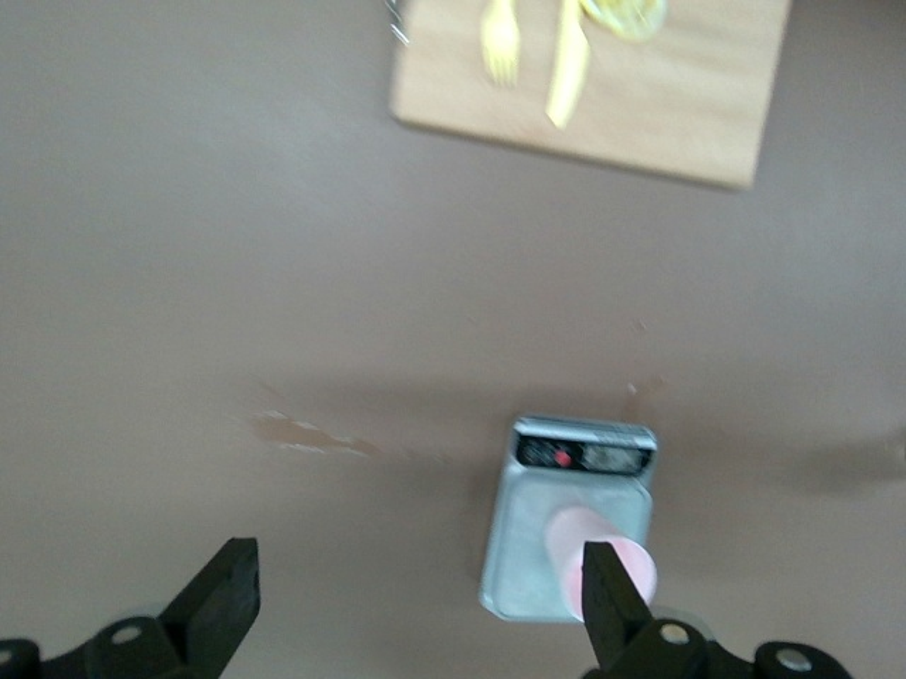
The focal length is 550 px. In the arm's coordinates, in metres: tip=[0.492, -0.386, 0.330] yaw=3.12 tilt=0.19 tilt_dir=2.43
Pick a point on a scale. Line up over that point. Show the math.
Scale: pixel (515, 546)
Where the gripper would land: (389, 337)
Offset right in the image: about 0.108 m
Offset up in the image: about -0.199 m
Image right, in the arm's axes = (cos(yaw), sin(yaw)) = (cos(3.12), sin(3.12)) = (-1.000, 0.022)
Image up, in the arm's axes = (-sin(yaw), cos(yaw)) = (-0.022, -1.000)
Move = offset right * image right + offset up * image up = 0.108 * (-1.000, 0.022) + (-0.199) * (-0.022, -1.000) = (-0.104, 0.201) m
Goal = tip + move = (0.492, -0.386) + (-0.104, 0.201) = (0.388, -0.185) m
Distance to move = sqrt((-0.104)^2 + 0.201^2) = 0.226 m
Lined up already (within 0.02 m)? 0.226 >= 0.02, so no
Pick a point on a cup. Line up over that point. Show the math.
Cup: pixel (565, 546)
Where the gripper would land: (389, 337)
Offset right in the image: about 0.138 m
Offset up in the image: about -0.171 m
Image right, in the arm's axes = (cos(yaw), sin(yaw)) = (cos(3.12), sin(3.12)) = (-1.000, 0.022)
Image up, in the arm's axes = (-sin(yaw), cos(yaw)) = (-0.022, -1.000)
Move = offset right * image right + offset up * image up = 0.138 * (-1.000, 0.022) + (-0.171) * (-0.022, -1.000) = (-0.134, 0.174) m
Goal = tip + move = (0.492, -0.386) + (-0.134, 0.174) = (0.358, -0.212) m
Distance to move = sqrt((-0.134)^2 + 0.174^2) = 0.220 m
Lined up already (within 0.02 m)? 0.220 >= 0.02, so no
